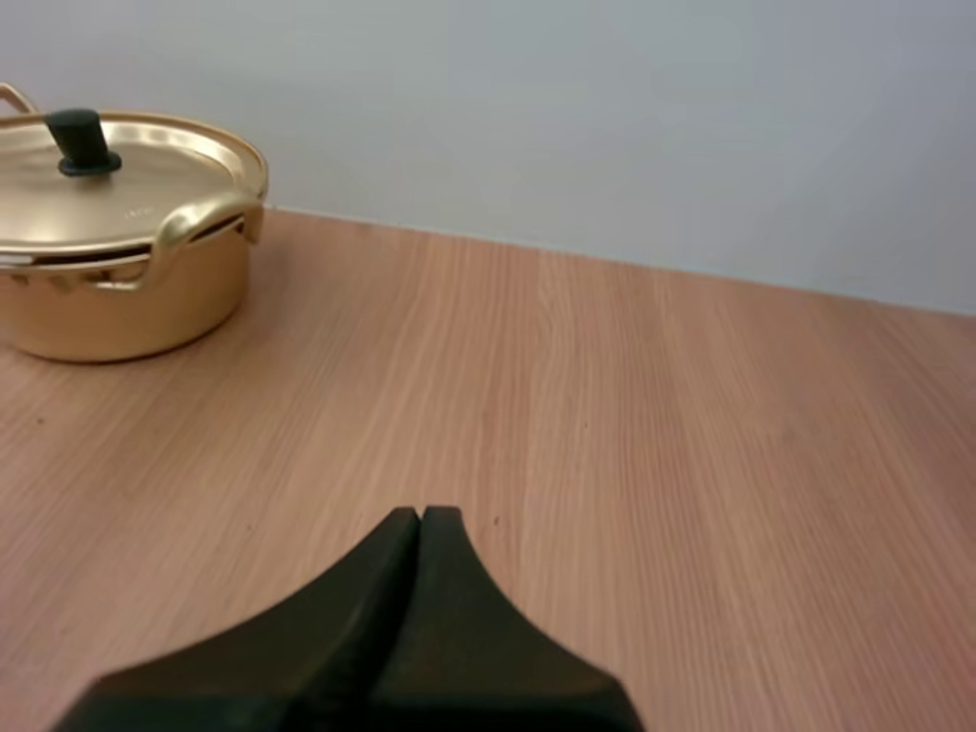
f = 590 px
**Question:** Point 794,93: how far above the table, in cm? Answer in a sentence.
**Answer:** It's 13.6 cm up.

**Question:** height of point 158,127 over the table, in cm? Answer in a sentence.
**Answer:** Its height is 7.3 cm.

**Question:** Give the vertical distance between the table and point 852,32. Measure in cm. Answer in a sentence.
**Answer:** Its height is 17.2 cm.

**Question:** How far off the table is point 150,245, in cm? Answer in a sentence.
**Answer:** Its height is 7.0 cm.

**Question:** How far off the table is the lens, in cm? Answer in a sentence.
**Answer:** The camera is at 21.2 cm.

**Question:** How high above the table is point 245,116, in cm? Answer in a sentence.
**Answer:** It's 6.1 cm up.

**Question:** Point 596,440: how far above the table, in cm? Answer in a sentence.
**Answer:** Its height is 0.0 cm.

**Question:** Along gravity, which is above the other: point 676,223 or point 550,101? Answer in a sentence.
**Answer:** It's point 550,101.

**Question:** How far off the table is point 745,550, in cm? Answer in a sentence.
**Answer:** It's 0.0 cm up.

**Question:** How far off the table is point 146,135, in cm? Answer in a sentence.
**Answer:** It's 7.1 cm up.

